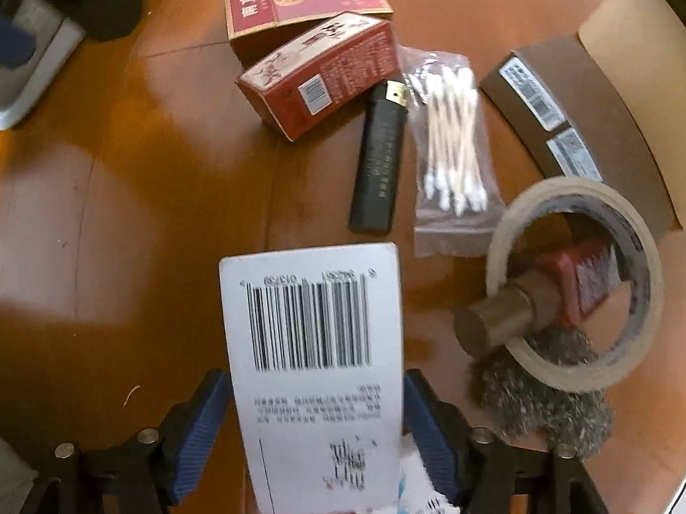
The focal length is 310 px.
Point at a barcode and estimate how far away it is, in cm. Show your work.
Position in the image: (305, 324)
Edge pixels: (249, 328), (369, 320)
Apparent size = √((369 - 249)² + (328 - 320)²) = 120 px
Actual size ≈ 4.0 cm
Depth = focal length · actual size / apparent size = 310 · 4.0 / 120 = 10.3 cm
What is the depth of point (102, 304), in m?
0.189
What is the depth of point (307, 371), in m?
0.102
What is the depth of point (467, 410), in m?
0.163
